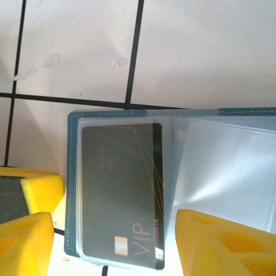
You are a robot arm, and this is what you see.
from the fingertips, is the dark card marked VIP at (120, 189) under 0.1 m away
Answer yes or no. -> Yes
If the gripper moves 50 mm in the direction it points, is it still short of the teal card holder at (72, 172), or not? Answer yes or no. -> Yes
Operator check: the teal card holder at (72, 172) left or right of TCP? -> Left
